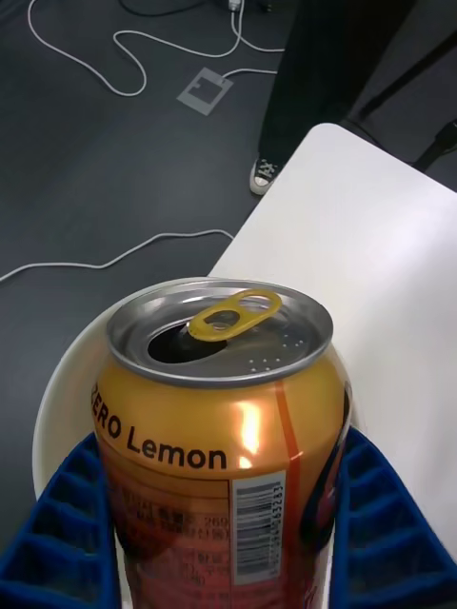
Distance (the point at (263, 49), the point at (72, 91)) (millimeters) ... 953
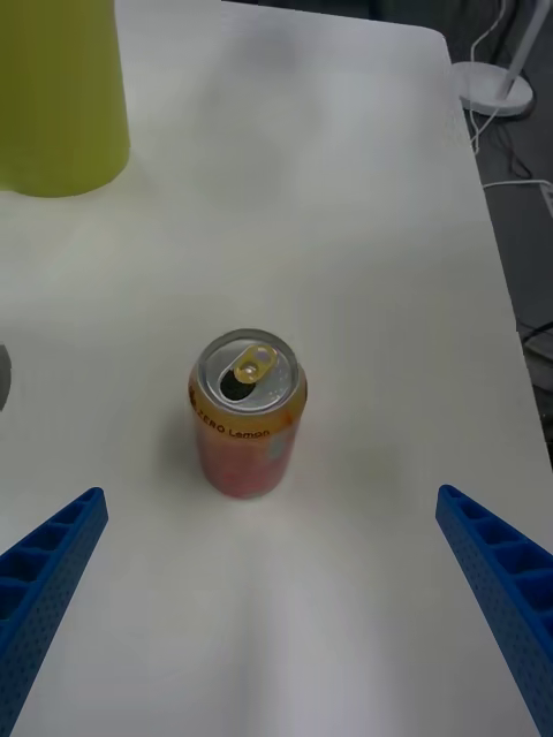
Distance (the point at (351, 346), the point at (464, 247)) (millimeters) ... 202
